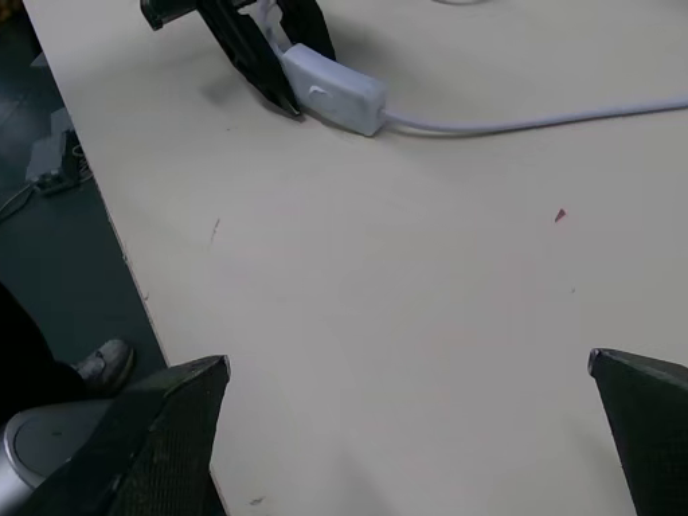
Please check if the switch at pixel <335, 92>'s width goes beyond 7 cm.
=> no
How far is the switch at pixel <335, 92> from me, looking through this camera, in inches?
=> Roughly 9.9 in.
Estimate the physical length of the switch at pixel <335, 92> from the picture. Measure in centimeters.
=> My estimate is 5.9 cm.
